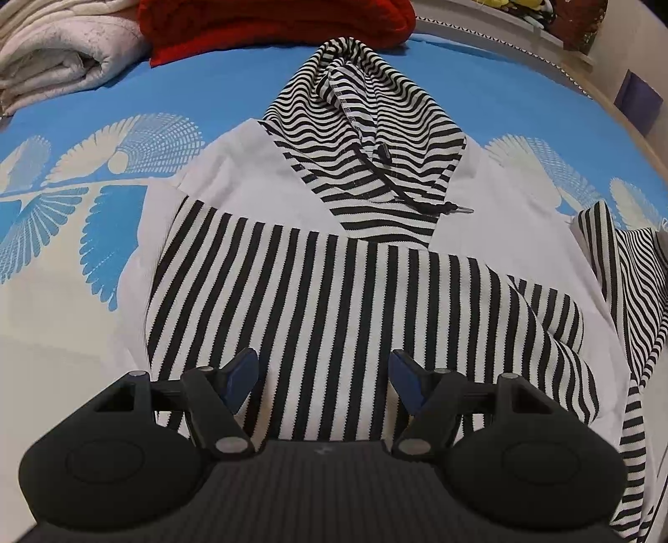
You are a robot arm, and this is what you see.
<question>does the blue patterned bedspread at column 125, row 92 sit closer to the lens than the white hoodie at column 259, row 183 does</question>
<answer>no</answer>
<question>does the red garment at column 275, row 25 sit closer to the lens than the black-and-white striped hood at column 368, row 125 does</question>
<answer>no</answer>
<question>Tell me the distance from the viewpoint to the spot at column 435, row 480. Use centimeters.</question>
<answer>roughly 4.8 cm</answer>
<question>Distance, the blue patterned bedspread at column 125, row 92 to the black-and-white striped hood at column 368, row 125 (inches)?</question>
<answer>roughly 19.0 in</answer>
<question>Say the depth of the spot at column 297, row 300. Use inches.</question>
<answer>roughly 8.8 in</answer>
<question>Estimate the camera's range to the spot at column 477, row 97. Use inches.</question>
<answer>roughly 17.8 in</answer>
